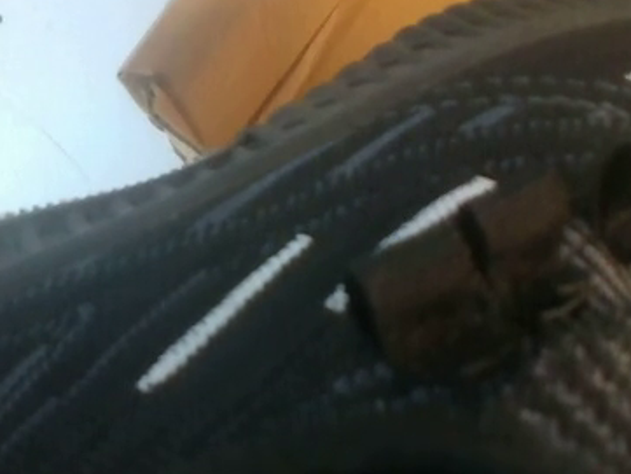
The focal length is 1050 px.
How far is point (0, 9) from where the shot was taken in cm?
37.8

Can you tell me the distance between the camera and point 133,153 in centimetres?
37.3

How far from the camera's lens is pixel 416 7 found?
364 mm

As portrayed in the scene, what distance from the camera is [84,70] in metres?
0.38

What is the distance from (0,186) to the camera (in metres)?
0.37

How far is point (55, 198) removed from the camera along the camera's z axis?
14.56 inches

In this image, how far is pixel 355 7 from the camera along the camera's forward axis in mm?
365
